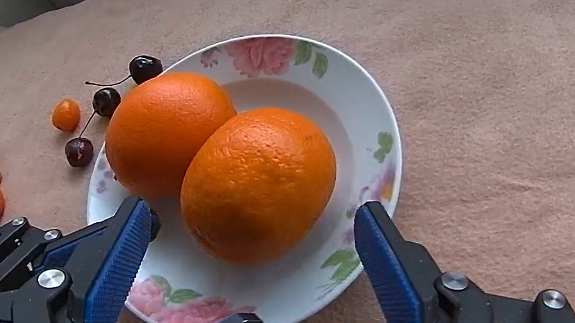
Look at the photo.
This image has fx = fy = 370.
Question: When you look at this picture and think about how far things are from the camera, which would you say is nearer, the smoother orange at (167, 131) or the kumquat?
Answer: The smoother orange.

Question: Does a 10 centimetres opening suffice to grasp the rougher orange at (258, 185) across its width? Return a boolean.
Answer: True

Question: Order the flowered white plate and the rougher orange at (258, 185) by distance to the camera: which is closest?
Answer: The rougher orange.

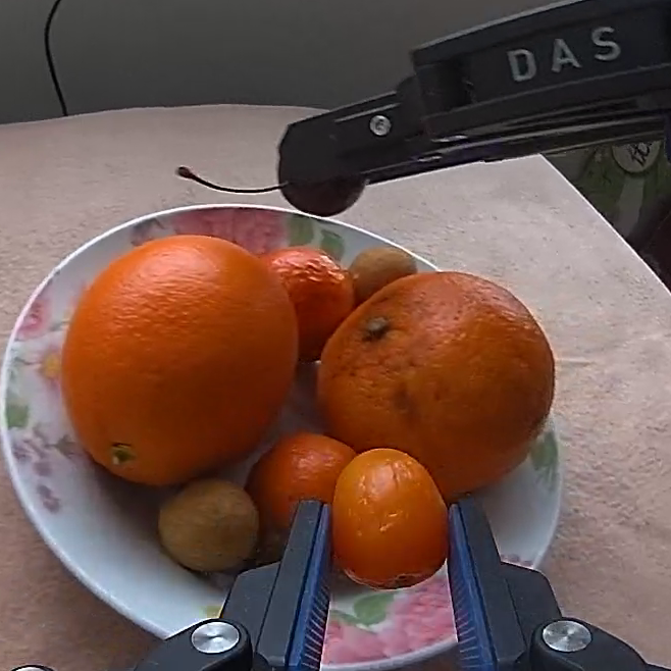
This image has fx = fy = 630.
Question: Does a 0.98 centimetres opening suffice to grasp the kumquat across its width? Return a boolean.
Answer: False

